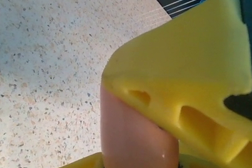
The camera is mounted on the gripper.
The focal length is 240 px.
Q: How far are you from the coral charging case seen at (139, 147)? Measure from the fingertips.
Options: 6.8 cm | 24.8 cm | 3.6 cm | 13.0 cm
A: 3.6 cm
